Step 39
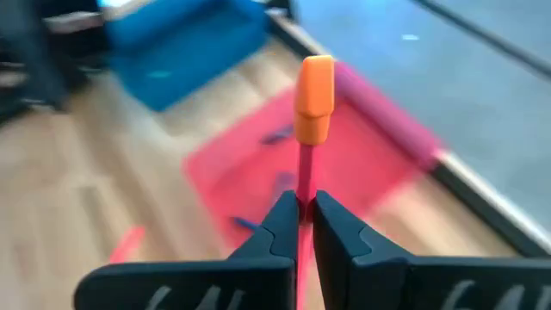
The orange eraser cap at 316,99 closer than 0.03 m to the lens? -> No
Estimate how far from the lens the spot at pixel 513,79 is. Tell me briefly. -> It's 1.471 m away.
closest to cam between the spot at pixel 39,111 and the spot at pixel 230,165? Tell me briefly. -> The spot at pixel 230,165 sits closer.
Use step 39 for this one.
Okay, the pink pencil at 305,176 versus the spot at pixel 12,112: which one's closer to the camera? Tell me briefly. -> The pink pencil at 305,176 sits closer.
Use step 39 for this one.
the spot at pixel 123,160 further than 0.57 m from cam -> No
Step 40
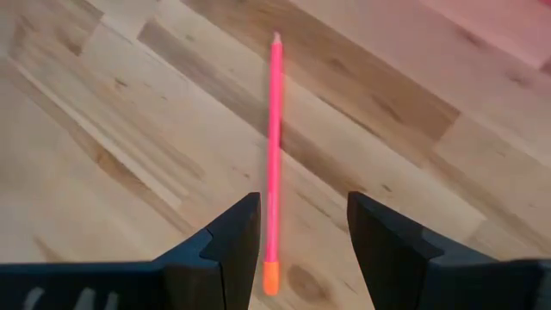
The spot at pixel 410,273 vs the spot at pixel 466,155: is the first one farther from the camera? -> No
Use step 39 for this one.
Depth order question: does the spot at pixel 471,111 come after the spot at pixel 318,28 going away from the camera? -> No
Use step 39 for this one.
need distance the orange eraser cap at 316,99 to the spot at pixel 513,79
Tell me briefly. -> Just about 1.895 m.
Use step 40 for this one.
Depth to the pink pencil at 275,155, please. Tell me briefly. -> It's 0.198 m away.
